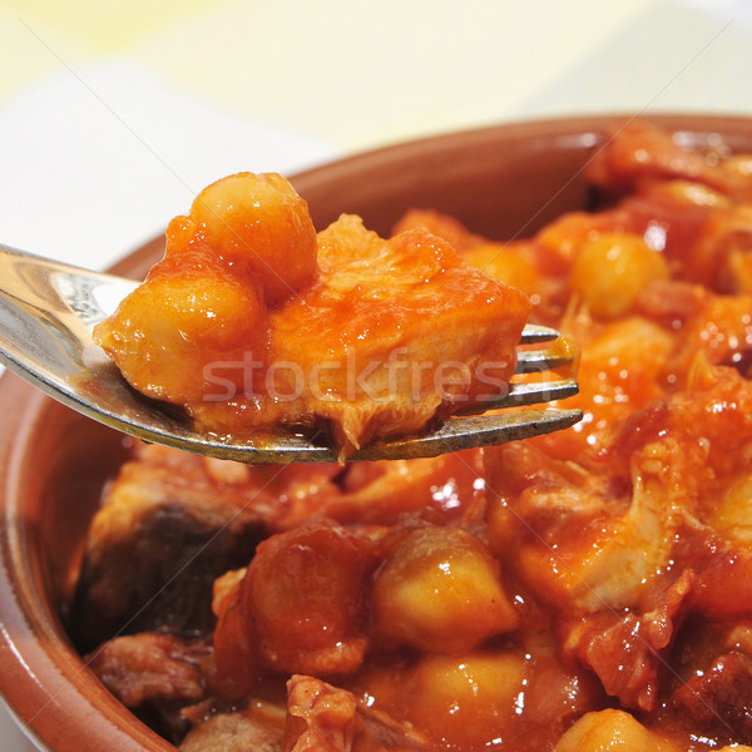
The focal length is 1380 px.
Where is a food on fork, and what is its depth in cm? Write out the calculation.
Position in the image: (310, 323)
Edge pixels: (122, 305), (517, 342)
Apparent size = √((517 - 122)² + (342 - 305)²) = 397 px
Physical size ≈ 3.8 cm
Distance from the camera = focal length × physical size / apparent size = 1380 × 3.8 / 397 = 13.2 cm
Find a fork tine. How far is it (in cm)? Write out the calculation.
Position in the image: (474, 433)
Edge pixels: (349, 458), (579, 412)
Apparent size = √((579 - 349)² + (458 - 412)²) = 235 px
Physical size ≈ 2.3 cm
Distance from the camera = focal length × physical size / apparent size = 1380 × 2.3 / 235 = 13.5 cm
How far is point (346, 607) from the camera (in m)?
0.14
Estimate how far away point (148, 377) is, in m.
0.13
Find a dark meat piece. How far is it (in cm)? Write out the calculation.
Position in the image: (162, 548)
Edge pixels: (79, 646), (232, 465)
Apparent size = √((232 - 79)² + (646 - 465)²) = 237 px
Physical size ≈ 2.8 cm
Distance from the camera = focal length × physical size / apparent size = 1380 × 2.8 / 237 = 16.3 cm
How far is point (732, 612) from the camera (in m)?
0.14
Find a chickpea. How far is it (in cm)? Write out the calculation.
Position in the image: (186, 331)
Edge pixels: (110, 355), (263, 306)
Apparent size = √((263 - 110)² + (355 - 306)²) = 161 px
Physical size ≈ 1.5 cm
Distance from the camera = focal length × physical size / apparent size = 1380 × 1.5 / 161 = 12.9 cm
